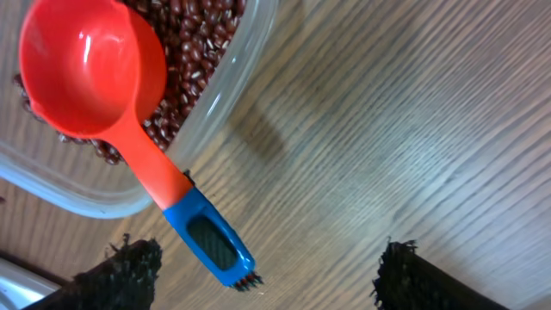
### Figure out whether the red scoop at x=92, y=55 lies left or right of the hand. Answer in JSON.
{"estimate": "left"}

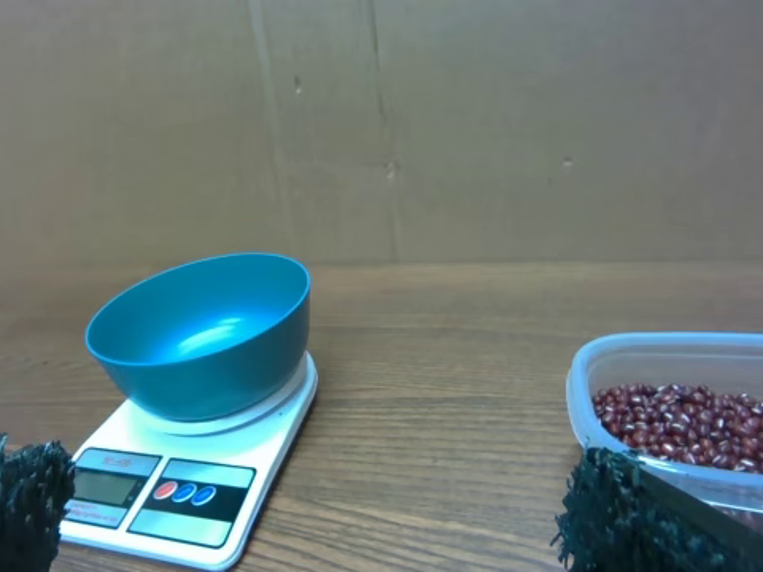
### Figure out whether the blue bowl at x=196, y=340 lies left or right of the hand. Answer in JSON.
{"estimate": "left"}

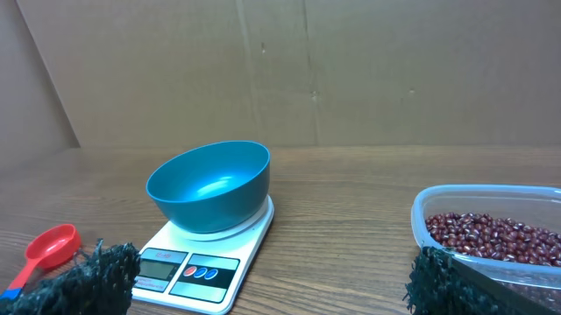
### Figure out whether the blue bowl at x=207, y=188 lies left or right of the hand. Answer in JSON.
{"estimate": "left"}

